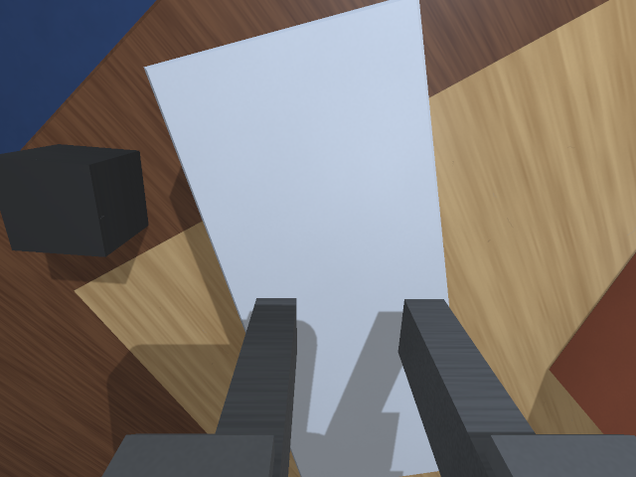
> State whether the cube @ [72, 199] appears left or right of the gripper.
Left
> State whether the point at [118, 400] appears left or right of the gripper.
Left
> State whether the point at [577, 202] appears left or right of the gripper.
Right
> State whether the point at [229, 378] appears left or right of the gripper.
Left
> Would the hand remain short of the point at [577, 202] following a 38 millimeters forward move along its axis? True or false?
True
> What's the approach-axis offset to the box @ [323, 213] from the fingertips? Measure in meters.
Roughly 0.012 meters
